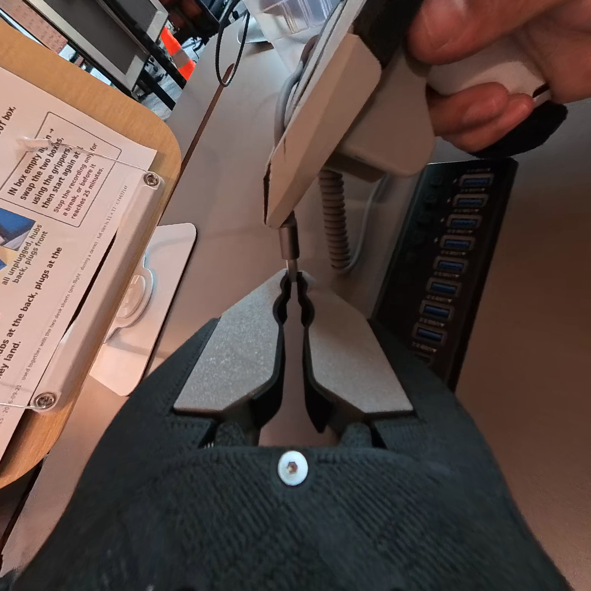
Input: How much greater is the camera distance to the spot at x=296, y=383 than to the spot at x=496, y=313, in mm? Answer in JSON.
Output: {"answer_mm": 46}
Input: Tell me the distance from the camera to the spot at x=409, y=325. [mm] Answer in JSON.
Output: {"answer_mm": 138}
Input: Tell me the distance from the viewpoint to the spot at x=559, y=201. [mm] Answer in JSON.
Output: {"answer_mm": 142}
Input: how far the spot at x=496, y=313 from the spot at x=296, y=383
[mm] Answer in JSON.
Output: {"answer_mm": 133}
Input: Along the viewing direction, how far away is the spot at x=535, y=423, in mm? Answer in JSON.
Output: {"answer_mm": 118}
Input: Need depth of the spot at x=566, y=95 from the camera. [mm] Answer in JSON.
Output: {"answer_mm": 111}
